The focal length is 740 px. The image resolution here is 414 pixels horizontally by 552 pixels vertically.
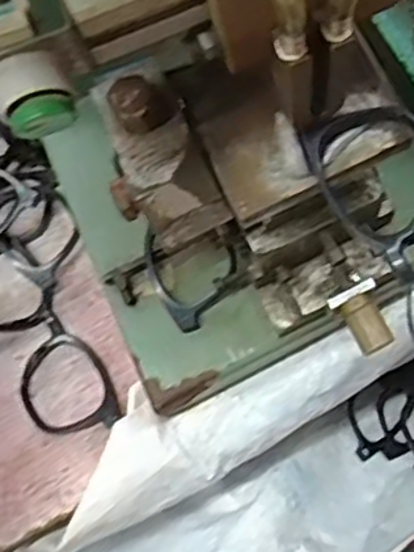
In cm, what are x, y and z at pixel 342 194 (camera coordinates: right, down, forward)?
(6.4, -3.8, 34.5)

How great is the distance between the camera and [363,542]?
1.756 ft

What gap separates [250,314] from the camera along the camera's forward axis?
0.42m

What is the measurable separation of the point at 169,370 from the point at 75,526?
0.343 feet

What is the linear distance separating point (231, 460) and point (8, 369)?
0.470 ft

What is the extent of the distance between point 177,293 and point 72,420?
10.1 centimetres

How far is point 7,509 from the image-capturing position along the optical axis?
45.9cm

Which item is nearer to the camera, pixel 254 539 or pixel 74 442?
pixel 74 442

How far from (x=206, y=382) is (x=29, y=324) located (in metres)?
0.12

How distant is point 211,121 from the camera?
29.9 cm

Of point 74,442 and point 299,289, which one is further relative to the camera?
point 74,442

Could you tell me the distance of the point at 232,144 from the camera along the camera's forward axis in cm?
29.6

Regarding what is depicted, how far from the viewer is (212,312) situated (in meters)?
0.42

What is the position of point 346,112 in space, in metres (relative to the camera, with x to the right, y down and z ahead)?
(0.055, -0.064, 0.284)

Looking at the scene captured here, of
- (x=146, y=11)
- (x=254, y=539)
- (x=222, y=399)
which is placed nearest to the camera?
(x=146, y=11)

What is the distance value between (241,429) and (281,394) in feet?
0.10

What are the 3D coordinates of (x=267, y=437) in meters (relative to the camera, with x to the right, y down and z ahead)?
(0.036, 0.091, 0.445)

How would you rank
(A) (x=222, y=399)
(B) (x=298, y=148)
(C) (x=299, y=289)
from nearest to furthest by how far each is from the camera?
(B) (x=298, y=148), (C) (x=299, y=289), (A) (x=222, y=399)

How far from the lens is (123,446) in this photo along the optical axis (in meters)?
0.44

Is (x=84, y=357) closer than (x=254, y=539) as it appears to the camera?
Yes

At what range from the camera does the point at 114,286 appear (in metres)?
0.43

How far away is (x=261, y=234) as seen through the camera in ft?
1.14

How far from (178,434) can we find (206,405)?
0.074ft
